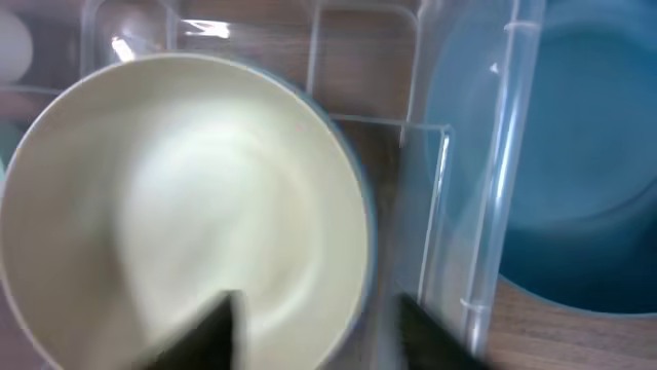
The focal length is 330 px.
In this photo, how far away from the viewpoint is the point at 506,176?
0.736ft

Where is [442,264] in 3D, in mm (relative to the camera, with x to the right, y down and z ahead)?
(83, 57, 235)

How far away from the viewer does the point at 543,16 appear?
21.1 cm

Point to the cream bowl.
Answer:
[176,206]

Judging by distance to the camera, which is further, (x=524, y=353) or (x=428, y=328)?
(x=524, y=353)

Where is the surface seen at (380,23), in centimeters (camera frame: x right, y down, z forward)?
(3.7, -10.9, 22.4)

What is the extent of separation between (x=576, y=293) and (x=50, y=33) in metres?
0.423

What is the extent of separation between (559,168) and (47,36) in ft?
1.273

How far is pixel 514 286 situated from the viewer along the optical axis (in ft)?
0.729

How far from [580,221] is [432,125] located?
118 millimetres

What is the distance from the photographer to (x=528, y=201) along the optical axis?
224mm

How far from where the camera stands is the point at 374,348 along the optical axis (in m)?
0.247

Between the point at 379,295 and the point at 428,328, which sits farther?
the point at 379,295

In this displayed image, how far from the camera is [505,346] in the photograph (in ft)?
0.772

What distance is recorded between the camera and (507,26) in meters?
0.214

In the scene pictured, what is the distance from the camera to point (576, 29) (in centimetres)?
20.8

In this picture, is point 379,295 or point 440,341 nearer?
point 440,341

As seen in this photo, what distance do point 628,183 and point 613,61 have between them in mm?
79
